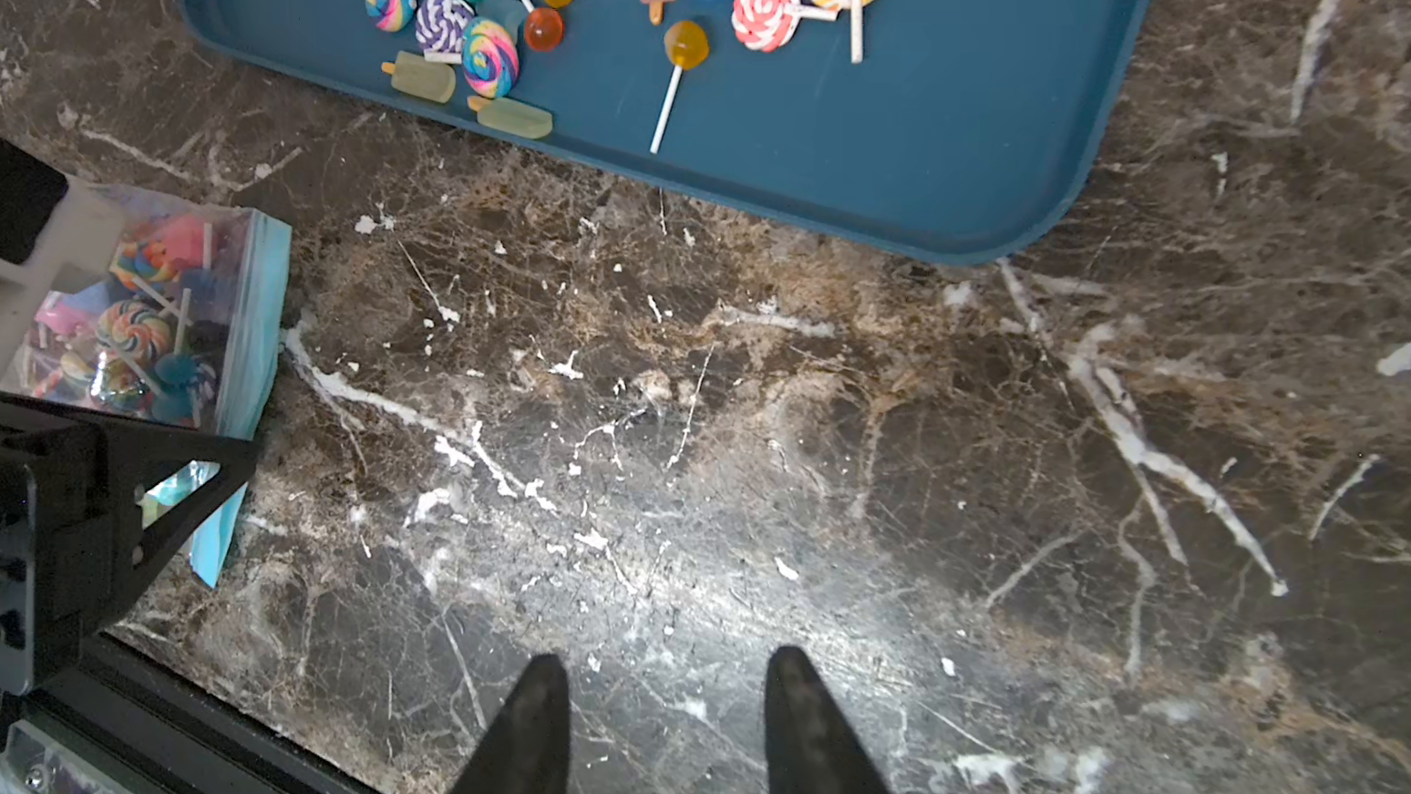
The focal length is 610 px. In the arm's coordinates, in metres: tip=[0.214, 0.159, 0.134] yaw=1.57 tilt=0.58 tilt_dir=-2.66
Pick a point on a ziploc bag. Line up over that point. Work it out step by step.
Ziploc bag: at (160, 347)
Going straight down, the gripper lands at: (769, 504)
Offset right in the image: about -0.269 m
Offset up in the image: about 0.051 m
Image right, in the arm's axes = (cos(yaw), sin(yaw)) = (cos(1.57), sin(1.57)) = (0.001, 1.000)
Image up, in the arm's axes = (-sin(yaw), cos(yaw)) = (-1.000, 0.001)
Move = offset right * image right + offset up * image up = -0.269 * (0.001, 1.000) + 0.051 * (-1.000, 0.001) = (-0.051, -0.269) m
Target = tip + move = (0.214, 0.159) + (-0.051, -0.269) = (0.163, -0.110) m
Length of the move = sqrt((-0.051)^2 + (-0.269)^2) = 0.274 m
Lined up already (within 0.02 m)? 0.274 >= 0.02, so no
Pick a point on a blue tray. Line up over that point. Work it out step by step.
Blue tray: at (926, 149)
Going straight down, the gripper lands at: (769, 504)
Offset right in the image: about 0.051 m
Offset up in the image: about 0.111 m
Image right, in the arm's axes = (cos(yaw), sin(yaw)) = (cos(1.57), sin(1.57)) = (0.001, 1.000)
Image up, in the arm's axes = (-sin(yaw), cos(yaw)) = (-1.000, 0.001)
Move = offset right * image right + offset up * image up = 0.051 * (0.001, 1.000) + 0.111 * (-1.000, 0.001) = (-0.111, 0.051) m
Target = tip + move = (0.214, 0.159) + (-0.111, 0.051) = (0.103, 0.210) m
Length of the move = sqrt((-0.111)^2 + 0.051^2) = 0.122 m
Lined up already (within 0.02 m)? 0.122 >= 0.02, so no
